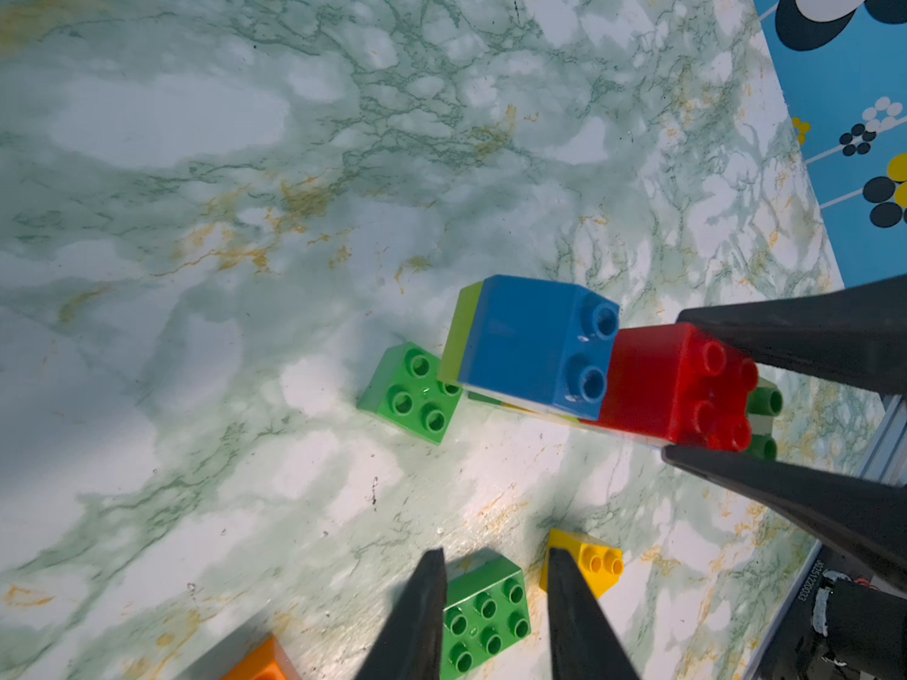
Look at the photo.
Moving at the same steady speed straight from the camera, which could the gripper reach last, the green square brick @ (412, 392) or the red brick @ (664, 383)? Answer in JSON. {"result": "the green square brick"}
If the red brick @ (664, 383) were slid straight toward the green square brick @ (412, 392), would it move left or right across the image? Answer in JSON. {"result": "left"}
Judging sizes from this photo as if everything were the same distance away, would you underestimate or overestimate the size of the green square brick @ (412, 392) relative to the red brick @ (664, 383)? Answer in JSON. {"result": "underestimate"}
In the camera's view, should the gripper head right or left to get from the red brick @ (664, 383) to the green square brick @ (412, 392)? Answer in JSON. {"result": "left"}
